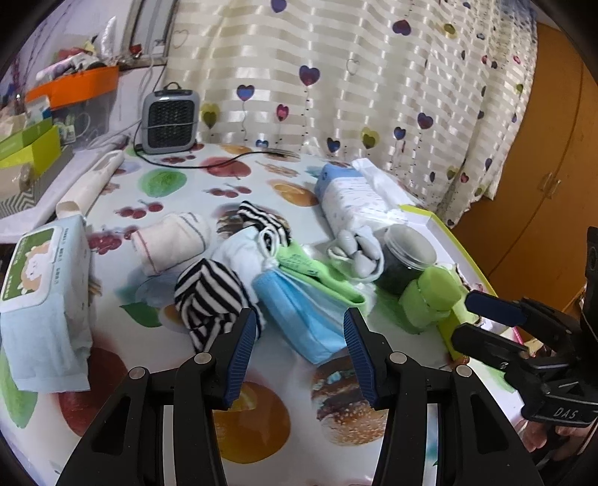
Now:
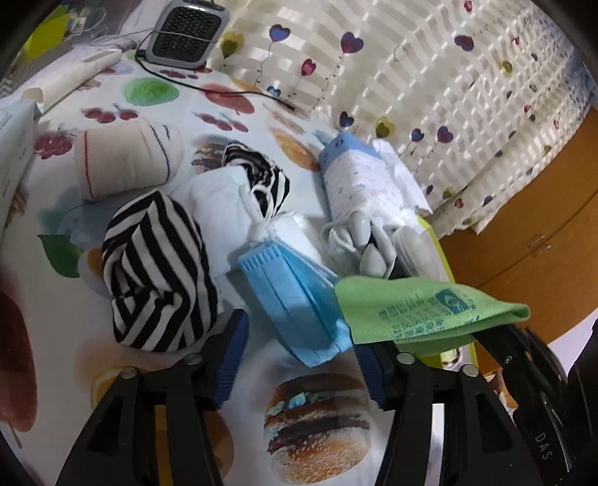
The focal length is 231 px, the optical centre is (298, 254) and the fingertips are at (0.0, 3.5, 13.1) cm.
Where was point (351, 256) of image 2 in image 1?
[346, 264]
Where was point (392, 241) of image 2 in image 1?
[382, 240]
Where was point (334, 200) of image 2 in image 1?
[333, 224]
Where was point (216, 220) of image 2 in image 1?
[245, 266]
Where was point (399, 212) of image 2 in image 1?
[385, 215]
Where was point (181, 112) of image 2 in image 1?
[194, 193]
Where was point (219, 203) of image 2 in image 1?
[244, 255]
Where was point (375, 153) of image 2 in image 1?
[355, 173]
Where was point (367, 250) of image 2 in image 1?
[355, 257]
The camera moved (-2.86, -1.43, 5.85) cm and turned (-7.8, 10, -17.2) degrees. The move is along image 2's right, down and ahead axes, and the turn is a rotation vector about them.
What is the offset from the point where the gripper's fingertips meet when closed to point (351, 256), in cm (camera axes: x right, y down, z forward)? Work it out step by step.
Same point in image 1: (346, 264)
Lens distortion: small
With the camera's turn undone = (346, 264) rotated by (7.8, -10, 17.2) degrees = (305, 241)
Disparity in x = 305 - 351 = -46 px
Pixels from centre = 305 - 298 = 7 px
Depth = (focal length · move right - pixels from centre · move ahead) / disparity = (231 · (-2.86) - 7 · 5.85) / (-46) = (-660.66 - 40.95) / (-46) = -701.61 / (-46) = 15.3 cm
Right of the camera = (x - centre x) · depth / focal length = (351 - 298) · 15.3 / 231 = 3.5 cm
Down from the camera = (y - centre y) · depth / focal length = (256 - 254) · 15.3 / 231 = 0.1 cm
From the fingertips = (right, down, depth) - fingertips = (3.5, 0.1, 15.3) - (0.0, 3.5, 13.1) = (3.5, -3.4, 2.2) cm
Between the fingers? no
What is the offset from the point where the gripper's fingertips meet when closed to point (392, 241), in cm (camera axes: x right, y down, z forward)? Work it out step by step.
Same point in image 1: (382, 240)
Lens distortion: small
With the camera's turn undone = (382, 240) rotated by (7.8, -10, 17.2) degrees = (345, 229)
Disparity in x = 345 - 392 = -47 px
Pixels from centre = 345 - 298 = 47 px
Depth = (focal length · move right - pixels from centre · move ahead) / disparity = (231 · (-2.86) - 47 · 5.85) / (-47) = (-660.66 - 274.95) / (-47) = -935.61 / (-47) = 19.9 cm
Right of the camera ≈ 8.6 cm
Down from the camera ≈ -1.2 cm
From the fingertips = (right, down, depth) - fingertips = (8.6, -1.2, 19.9) - (0.0, 3.5, 13.1) = (8.6, -4.7, 6.8) cm
Between the fingers? no
